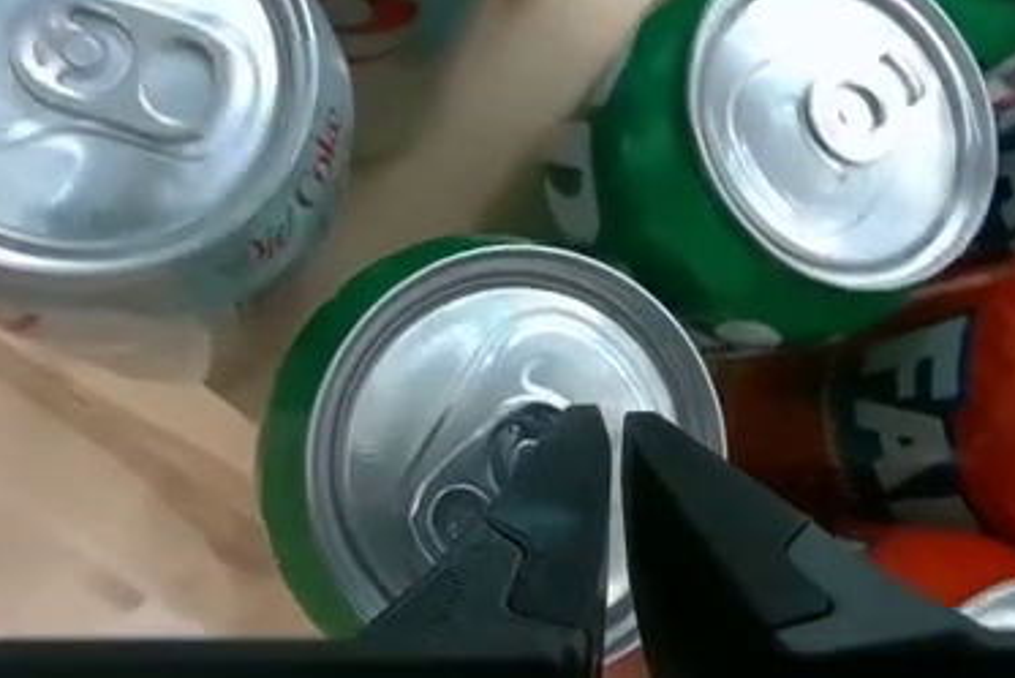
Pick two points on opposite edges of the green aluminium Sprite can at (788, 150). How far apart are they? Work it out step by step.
True span ≈ 5.9 cm
Edge pixels: (637, 34), (942, 267)
Span in pixels = √((942 - 637)² + (267 - 34)²) = 384 px
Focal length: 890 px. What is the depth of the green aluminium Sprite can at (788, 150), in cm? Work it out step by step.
Depth = focal length · true span / span in pixels = 890 · 5.9 / 384 = 13.7 cm
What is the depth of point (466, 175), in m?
0.244
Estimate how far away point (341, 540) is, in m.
0.104
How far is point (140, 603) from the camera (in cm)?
33.3
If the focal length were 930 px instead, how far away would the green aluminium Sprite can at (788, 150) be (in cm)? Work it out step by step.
Depth = focal length · true span / span in pixels = 930 · 5.9 / 384 = 14.3 cm
